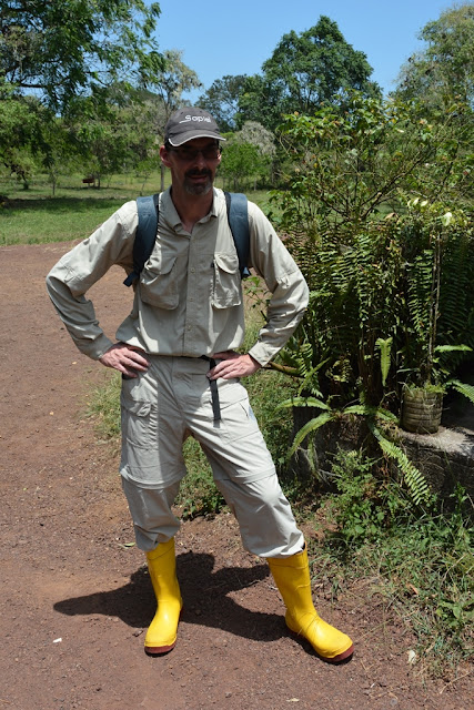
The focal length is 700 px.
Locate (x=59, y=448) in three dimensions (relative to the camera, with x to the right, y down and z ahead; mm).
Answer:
(-1349, 712, 5305)

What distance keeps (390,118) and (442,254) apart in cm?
126

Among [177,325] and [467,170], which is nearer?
[177,325]

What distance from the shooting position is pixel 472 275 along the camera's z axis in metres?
3.68

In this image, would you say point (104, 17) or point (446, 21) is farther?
point (446, 21)

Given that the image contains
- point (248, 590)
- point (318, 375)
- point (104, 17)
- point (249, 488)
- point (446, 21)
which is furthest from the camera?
point (446, 21)

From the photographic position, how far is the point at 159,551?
3.14 m

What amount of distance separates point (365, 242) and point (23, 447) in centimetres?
308

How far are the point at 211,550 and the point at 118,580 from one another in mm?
532

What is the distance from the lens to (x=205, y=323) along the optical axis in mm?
2826

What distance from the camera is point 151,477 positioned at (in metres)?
2.92

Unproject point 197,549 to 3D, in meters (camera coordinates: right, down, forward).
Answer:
(-0.22, 1.08, 3.88)

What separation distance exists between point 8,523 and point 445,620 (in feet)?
8.72

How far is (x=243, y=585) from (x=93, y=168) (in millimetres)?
31751

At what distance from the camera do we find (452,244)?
3.67 meters

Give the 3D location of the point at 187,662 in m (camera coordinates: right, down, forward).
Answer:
(-0.21, 1.30, 2.94)

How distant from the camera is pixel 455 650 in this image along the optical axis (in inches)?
111

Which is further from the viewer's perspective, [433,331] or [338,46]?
[338,46]

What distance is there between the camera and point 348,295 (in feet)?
12.4

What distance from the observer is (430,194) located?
4059mm

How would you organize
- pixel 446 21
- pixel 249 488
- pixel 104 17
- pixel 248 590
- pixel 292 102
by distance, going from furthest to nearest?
1. pixel 292 102
2. pixel 446 21
3. pixel 104 17
4. pixel 248 590
5. pixel 249 488

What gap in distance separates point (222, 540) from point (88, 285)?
1.75 m

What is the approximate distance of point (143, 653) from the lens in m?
3.01
